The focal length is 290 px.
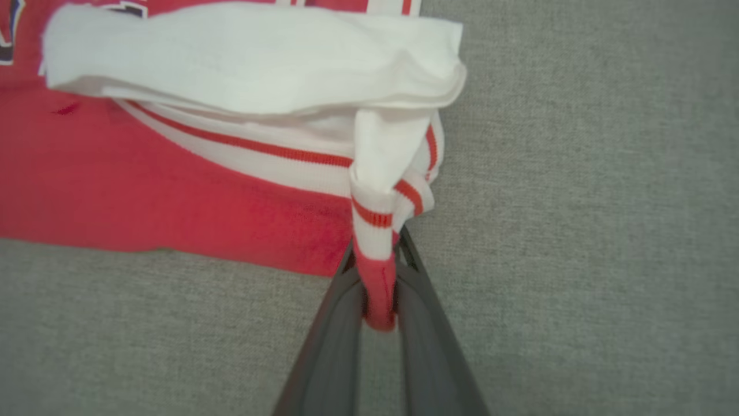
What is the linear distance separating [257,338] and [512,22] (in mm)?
163

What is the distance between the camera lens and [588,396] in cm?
9.3

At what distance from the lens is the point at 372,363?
97 millimetres

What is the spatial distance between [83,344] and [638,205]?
0.711 ft

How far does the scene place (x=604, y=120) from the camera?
0.359 ft

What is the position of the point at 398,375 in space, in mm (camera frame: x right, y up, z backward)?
(10, -57, -96)

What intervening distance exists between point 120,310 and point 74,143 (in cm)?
7.0

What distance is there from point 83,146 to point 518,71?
0.178 metres

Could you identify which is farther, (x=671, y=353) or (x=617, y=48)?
(x=617, y=48)

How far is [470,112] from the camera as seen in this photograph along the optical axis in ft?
0.368

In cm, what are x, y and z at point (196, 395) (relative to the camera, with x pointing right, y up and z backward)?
(-6.2, -6.8, -9.9)

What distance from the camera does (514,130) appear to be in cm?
11.0

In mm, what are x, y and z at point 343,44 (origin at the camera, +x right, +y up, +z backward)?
(-8, 53, -92)

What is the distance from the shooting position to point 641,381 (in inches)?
3.65

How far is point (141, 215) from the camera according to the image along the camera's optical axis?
107 millimetres

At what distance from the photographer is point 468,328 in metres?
0.098

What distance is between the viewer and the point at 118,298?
0.346ft

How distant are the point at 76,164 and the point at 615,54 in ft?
0.742

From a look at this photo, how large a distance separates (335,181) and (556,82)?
9.8 cm
